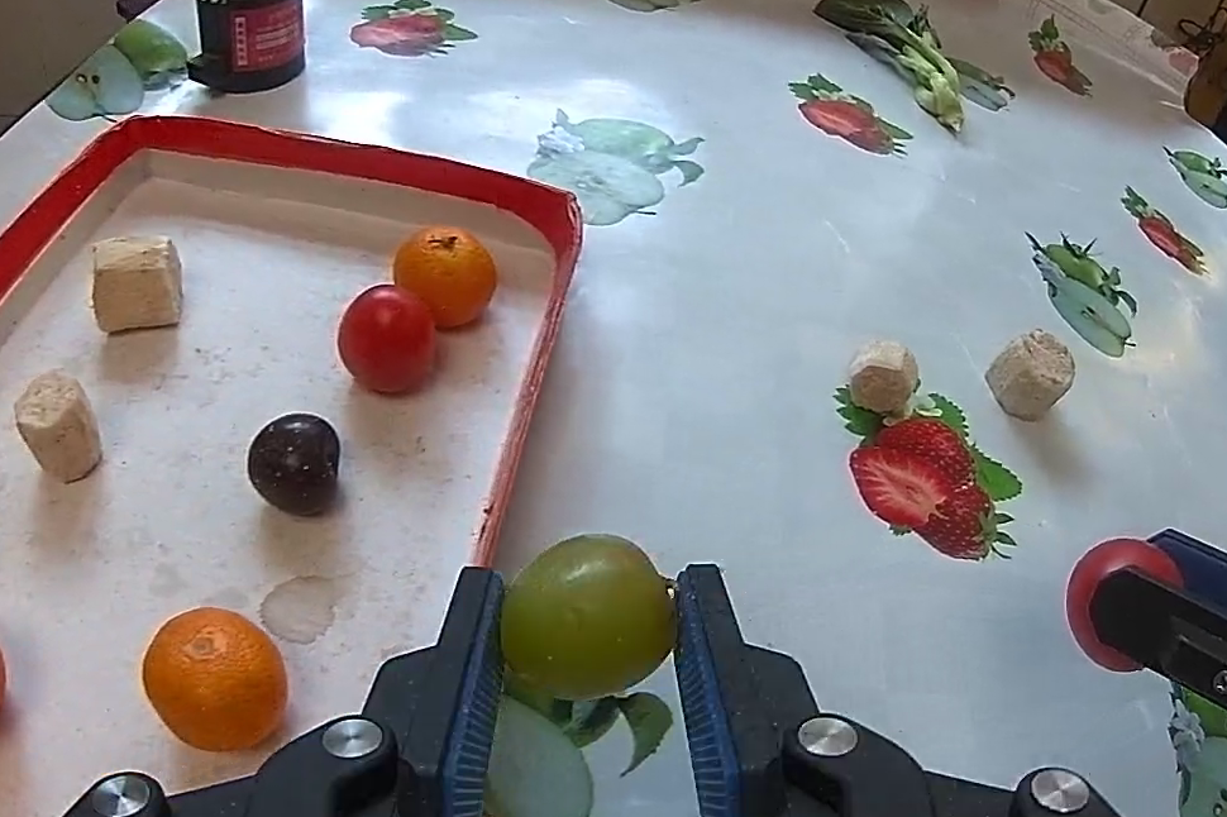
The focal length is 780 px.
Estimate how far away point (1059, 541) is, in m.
0.249
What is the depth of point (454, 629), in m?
0.101
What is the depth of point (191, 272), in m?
0.265
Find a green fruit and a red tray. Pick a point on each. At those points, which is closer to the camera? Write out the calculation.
Green fruit: pixel (586, 619), depth ≈ 11.0 cm
Red tray: pixel (530, 369), depth ≈ 23.6 cm
Compare the depths: 11.0 < 23.6
Answer: green fruit
